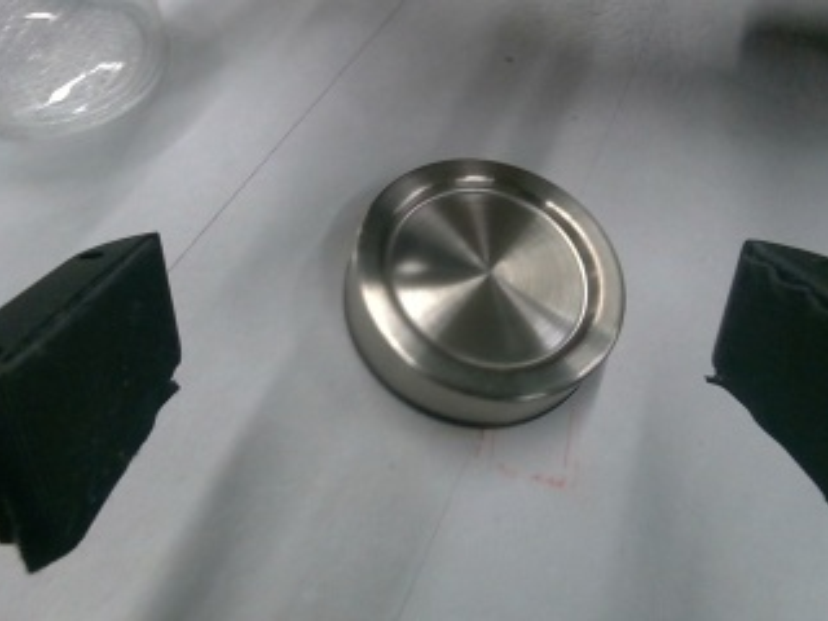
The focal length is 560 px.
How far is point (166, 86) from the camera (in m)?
0.178
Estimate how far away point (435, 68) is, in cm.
20.3
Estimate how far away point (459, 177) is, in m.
0.157
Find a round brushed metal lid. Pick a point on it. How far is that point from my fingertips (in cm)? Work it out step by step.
Where the fingertips would meet: at (436, 286), depth ≈ 10.8 cm
Round brushed metal lid: at (485, 283), depth ≈ 14.5 cm
Forward = object depth - fingertip depth = 14.5 - 10.8 = 3.7 cm
Right of the fingertips ≈ 1.4 cm
Down from the fingertips ≈ -0.2 cm
Total distance = √(forward² + right² + down²) = √(3.7² + 1.4² + (-0.2)²) = 4.0 cm
